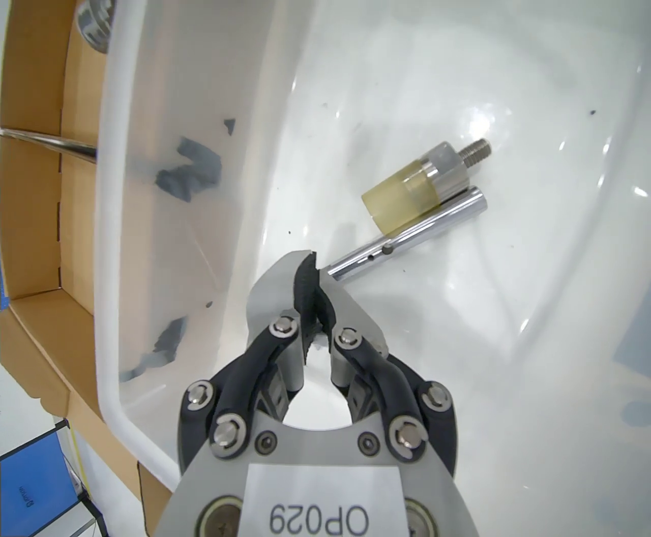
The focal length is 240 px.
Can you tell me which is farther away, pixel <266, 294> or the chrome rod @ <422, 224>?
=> the chrome rod @ <422, 224>
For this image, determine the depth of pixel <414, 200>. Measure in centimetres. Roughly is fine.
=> 12 cm
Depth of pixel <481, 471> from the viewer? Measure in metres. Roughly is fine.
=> 0.14 m
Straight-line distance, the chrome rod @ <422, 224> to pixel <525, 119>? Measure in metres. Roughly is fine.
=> 0.07 m
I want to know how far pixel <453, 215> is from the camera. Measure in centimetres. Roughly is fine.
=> 12 cm
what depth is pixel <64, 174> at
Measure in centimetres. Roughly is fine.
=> 29 cm
